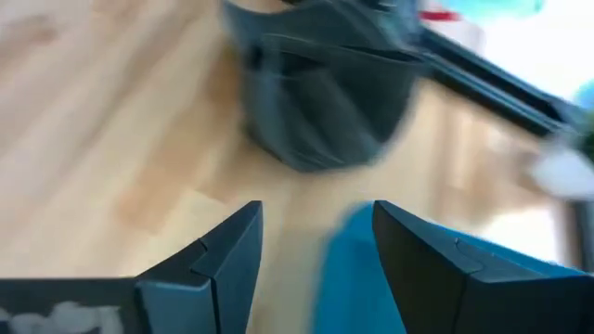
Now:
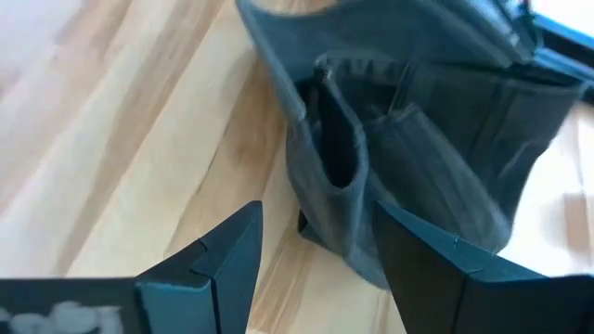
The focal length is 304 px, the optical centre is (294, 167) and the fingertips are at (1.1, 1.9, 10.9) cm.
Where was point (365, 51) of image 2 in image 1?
[299, 37]
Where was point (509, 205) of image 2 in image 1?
[384, 131]
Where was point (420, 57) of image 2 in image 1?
[335, 43]
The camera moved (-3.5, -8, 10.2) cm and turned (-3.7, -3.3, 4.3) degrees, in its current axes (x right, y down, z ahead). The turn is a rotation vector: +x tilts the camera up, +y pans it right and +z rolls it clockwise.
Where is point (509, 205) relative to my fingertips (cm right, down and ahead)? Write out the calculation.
In image 1: (384, 131)
Lens distortion: small
Corrected for the turn = (384, 131) rotated by (3.7, 3.3, -4.3) degrees = (401, 102)
Disparity in x = 401 - 509 = -108 px
Pixels from centre = 401 - 294 = 107 px
Depth = (focal length · move right - pixels from centre · move ahead) / disparity = (304 · (-3.5) - 107 · 10.2) / (-108) = (-1064 - 1091.4) / (-108) = -2155.4 / (-108) = 20.0 cm
Right of the camera ≈ 14.4 cm
Down from the camera ≈ 2.5 cm
Offset = (right, down, depth) - fingertips = (14.4, 2.5, 20.0) - (1.1, 1.9, 10.9) = (13.3, 0.6, 9.1) cm
Between the fingers? no
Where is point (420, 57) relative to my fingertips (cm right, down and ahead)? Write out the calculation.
In image 1: (335, 43)
Lens distortion: small
Corrected for the turn = (335, 43) rotated by (3.7, 3.3, -4.3) degrees = (344, 15)
Disparity in x = 344 - 420 = -76 px
Pixels from centre = 344 - 294 = 50 px
Depth = (focal length · move right - pixels from centre · move ahead) / disparity = (304 · (-3.5) - 50 · 10.2) / (-76) = (-1064 - 510) / (-76) = -1574 / (-76) = 20.7 cm
Right of the camera ≈ 8.7 cm
Down from the camera ≈ -7.6 cm
Offset = (right, down, depth) - fingertips = (8.7, -7.6, 20.7) - (1.1, 1.9, 10.9) = (7.6, -9.5, 9.8) cm
Between the fingers? no
